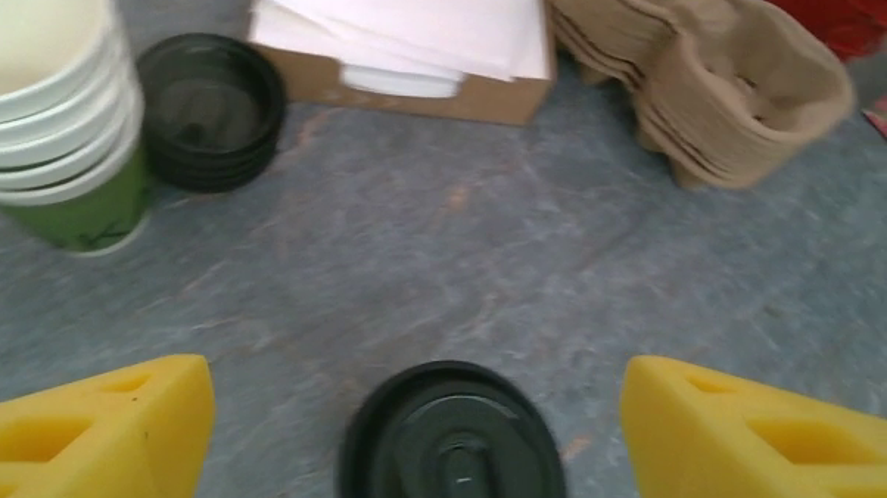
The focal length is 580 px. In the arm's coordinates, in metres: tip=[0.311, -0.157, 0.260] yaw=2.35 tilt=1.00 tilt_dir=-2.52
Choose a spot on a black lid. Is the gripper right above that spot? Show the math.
Black lid: at (214, 93)
Spot straight below the gripper: (308, 467)
Gap right in the image ≈ -0.078 m
Gap up in the image ≈ 0.202 m
Image right, in the arm's axes = (cos(yaw), sin(yaw)) = (cos(2.35), sin(2.35)) = (-0.703, 0.711)
Image up, in the arm's axes = (-sin(yaw), cos(yaw)) = (-0.711, -0.703)
Move = gap right × image right + gap up × image up = -0.078 × (-0.703, 0.711) + 0.202 × (-0.711, -0.703) = (-0.089, -0.197) m
Target = tip + move = (0.311, -0.157) + (-0.089, -0.197) = (0.222, -0.354) m
Length of the move = √((-0.089)² + (-0.197)²) = 0.216 m
Lined up (within 0.02 m)? 0.216 ≥ 0.02, so no
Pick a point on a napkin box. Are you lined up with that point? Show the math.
Napkin box: at (313, 77)
Spot straight below the gripper: (308, 467)
Gap right in the image ≈ -0.019 m
Gap up in the image ≈ 0.230 m
Image right, in the arm's axes = (cos(yaw), sin(yaw)) = (cos(2.35), sin(2.35)) = (-0.703, 0.711)
Image up, in the arm's axes = (-sin(yaw), cos(yaw)) = (-0.711, -0.703)
Move = gap right × image right + gap up × image up = -0.019 × (-0.703, 0.711) + 0.230 × (-0.711, -0.703) = (-0.150, -0.175) m
Target = tip + move = (0.311, -0.157) + (-0.150, -0.175) = (0.161, -0.332) m
Length of the move = √((-0.150)² + (-0.175)²) = 0.230 m
Lined up (within 0.02 m)? 0.230 ≥ 0.02, so no
